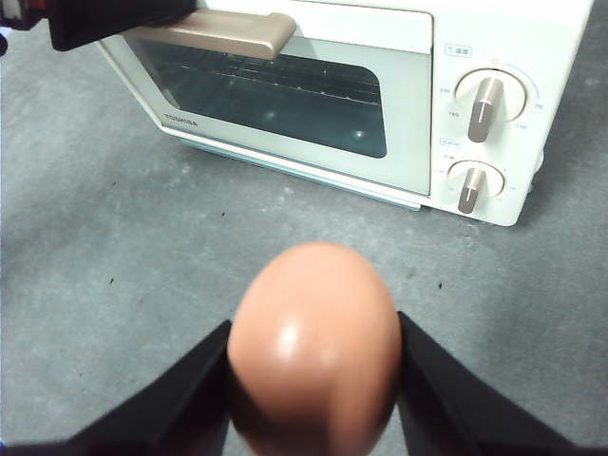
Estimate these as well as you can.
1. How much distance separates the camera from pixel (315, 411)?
It's about 85 mm away.
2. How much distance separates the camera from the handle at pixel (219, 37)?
It's about 248 mm away.
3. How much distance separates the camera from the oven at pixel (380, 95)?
It's about 278 mm away.
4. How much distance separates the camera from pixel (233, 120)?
It's about 386 mm away.
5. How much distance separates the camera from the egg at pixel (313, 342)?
It's about 88 mm away.
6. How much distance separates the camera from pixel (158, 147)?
It's about 496 mm away.
